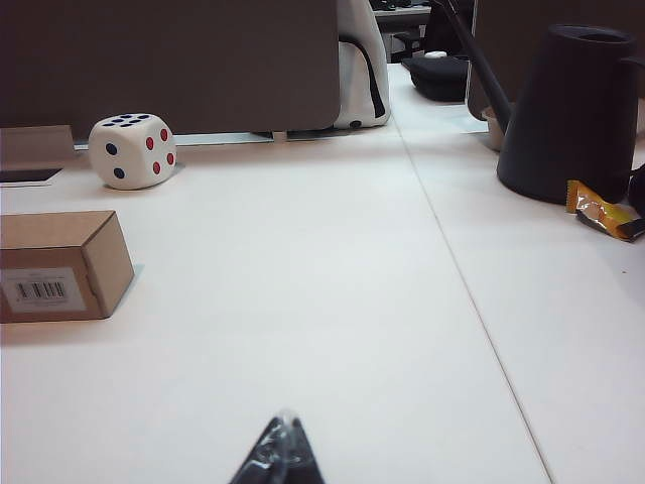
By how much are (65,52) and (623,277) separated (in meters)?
0.771

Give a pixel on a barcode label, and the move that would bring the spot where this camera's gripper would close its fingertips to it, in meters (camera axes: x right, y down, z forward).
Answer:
(43, 288), offset (-0.211, 0.000, 0.261)

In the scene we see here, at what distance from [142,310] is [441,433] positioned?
25.2 centimetres

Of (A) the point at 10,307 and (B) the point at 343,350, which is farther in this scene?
(A) the point at 10,307

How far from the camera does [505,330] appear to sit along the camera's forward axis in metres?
0.339

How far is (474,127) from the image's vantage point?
30.86 inches

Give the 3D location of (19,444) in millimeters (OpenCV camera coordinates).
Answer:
(-183, 121, 271)

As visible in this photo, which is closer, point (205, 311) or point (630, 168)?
point (205, 311)

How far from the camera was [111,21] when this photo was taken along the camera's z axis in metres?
0.662

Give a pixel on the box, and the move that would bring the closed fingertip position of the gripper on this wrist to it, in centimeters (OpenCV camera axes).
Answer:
[60, 264], offset (-19.2, -1.9, 25.1)

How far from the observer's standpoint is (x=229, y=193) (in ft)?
1.923

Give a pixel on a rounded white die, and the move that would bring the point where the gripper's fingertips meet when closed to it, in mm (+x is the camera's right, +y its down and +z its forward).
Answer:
(132, 150), offset (-237, -150, 484)

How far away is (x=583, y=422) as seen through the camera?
0.876 ft

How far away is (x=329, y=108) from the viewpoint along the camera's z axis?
2.380 feet

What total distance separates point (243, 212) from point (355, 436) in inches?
12.91

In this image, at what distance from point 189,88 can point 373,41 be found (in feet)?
1.010

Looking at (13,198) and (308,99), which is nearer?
(13,198)

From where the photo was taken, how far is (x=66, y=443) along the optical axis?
0.270 m

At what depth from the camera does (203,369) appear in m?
0.317

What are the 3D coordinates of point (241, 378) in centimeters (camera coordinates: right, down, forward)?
(-5.8, 9.3, 30.9)

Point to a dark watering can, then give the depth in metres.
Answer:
(574,112), 0.481 metres
